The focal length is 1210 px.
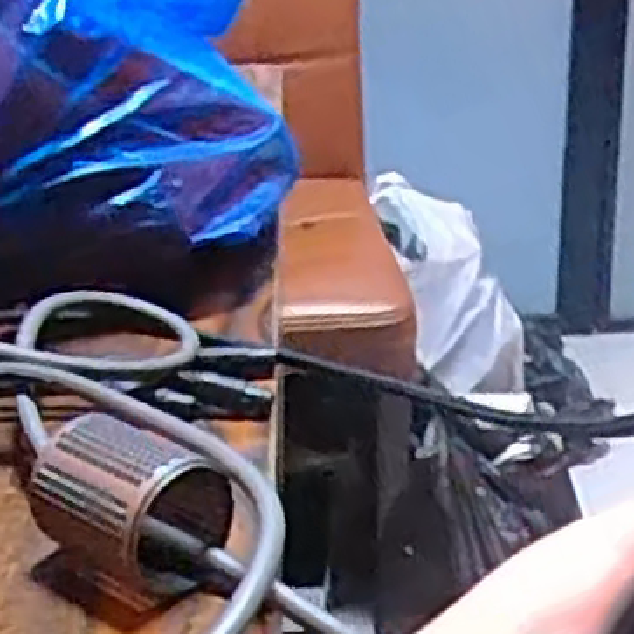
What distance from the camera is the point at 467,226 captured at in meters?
1.743

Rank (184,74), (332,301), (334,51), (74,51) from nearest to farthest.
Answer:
1. (74,51)
2. (184,74)
3. (332,301)
4. (334,51)

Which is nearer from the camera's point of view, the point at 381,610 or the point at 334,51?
the point at 381,610

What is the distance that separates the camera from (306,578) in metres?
1.408

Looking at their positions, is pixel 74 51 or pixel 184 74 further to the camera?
pixel 184 74

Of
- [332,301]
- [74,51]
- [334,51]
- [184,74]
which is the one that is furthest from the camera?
[334,51]

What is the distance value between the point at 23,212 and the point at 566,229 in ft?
6.052

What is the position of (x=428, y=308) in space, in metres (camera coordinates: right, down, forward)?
(0.146, -0.011, 1.636)

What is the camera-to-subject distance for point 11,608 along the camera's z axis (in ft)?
1.027

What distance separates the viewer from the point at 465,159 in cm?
235.7

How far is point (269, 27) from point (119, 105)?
3.539 ft

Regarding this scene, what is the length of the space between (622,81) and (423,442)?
1036 mm

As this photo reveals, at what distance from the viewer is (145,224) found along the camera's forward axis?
18.76 inches

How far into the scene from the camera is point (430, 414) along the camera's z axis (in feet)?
4.343

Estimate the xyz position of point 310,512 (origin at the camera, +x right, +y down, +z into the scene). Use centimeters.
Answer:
(-0.8, 22.0, 135.7)

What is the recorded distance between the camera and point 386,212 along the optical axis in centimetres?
168.3

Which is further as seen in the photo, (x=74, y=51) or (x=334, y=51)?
(x=334, y=51)

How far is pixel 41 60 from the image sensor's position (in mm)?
441

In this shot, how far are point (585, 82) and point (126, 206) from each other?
169.5 centimetres

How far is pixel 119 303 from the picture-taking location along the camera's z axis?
442 mm

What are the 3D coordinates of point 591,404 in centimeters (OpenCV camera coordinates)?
(40.2, 13.0, 184.3)

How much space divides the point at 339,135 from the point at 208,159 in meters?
1.238

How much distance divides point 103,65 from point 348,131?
125.8 centimetres
